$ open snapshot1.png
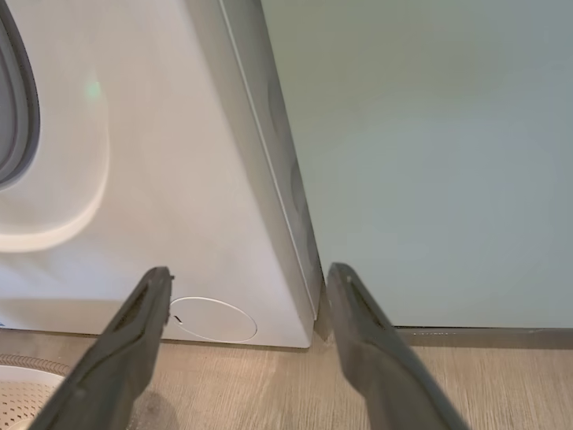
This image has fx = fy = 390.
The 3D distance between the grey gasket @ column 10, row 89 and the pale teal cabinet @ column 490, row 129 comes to 33.5 centimetres.
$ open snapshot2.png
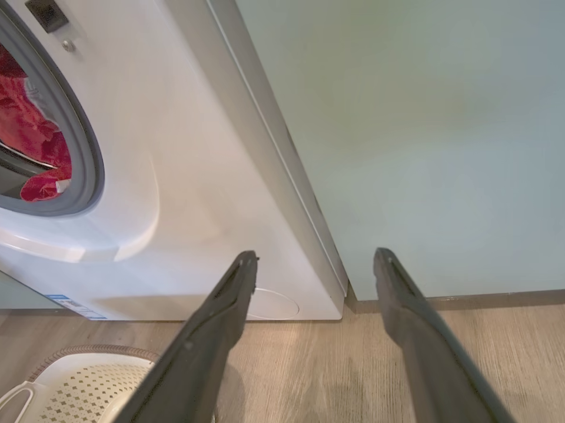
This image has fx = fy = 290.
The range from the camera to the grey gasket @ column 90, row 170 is 31.5 centimetres.
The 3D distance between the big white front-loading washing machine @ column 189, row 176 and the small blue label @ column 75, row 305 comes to 56.2 centimetres.
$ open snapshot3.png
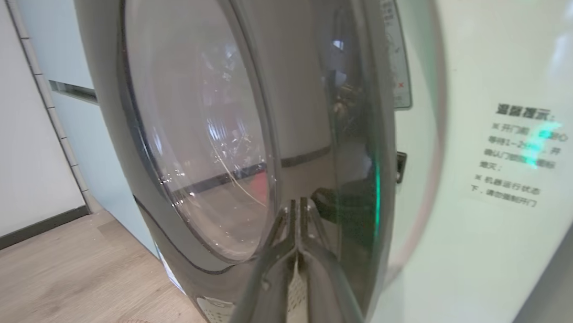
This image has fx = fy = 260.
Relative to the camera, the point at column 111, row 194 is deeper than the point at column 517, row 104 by 63.2 centimetres.
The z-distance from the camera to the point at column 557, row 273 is 11.6 centimetres.
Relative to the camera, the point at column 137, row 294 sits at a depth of 66.3 centimetres.
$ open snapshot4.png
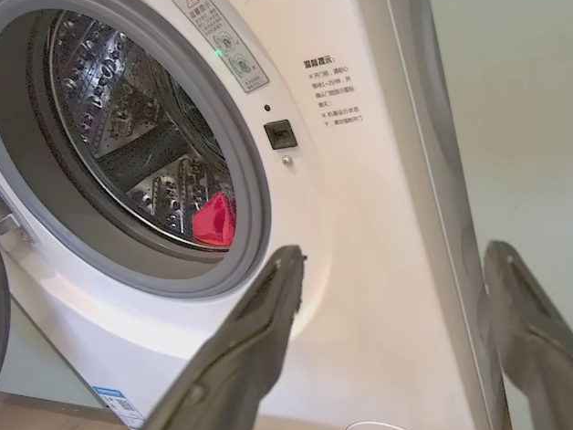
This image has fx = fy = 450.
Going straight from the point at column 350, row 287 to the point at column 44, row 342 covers 57.1 centimetres.
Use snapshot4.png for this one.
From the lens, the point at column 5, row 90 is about 49.7 centimetres away.
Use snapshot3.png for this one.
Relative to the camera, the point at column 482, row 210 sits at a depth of 12.9 centimetres.
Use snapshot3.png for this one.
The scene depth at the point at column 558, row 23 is 8.9 centimetres.
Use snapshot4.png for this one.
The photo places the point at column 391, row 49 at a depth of 26.3 centimetres.
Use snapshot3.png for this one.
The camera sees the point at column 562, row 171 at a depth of 10.2 centimetres.
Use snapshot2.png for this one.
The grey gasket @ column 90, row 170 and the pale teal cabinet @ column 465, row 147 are 35.4 centimetres apart.
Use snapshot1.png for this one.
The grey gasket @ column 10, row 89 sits 26.7 centimetres from the camera.
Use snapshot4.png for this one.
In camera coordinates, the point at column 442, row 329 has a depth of 36.9 centimetres.
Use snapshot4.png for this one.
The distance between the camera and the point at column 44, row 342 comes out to 76.7 centimetres.
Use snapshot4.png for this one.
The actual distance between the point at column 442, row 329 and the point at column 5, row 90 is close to 48.3 centimetres.
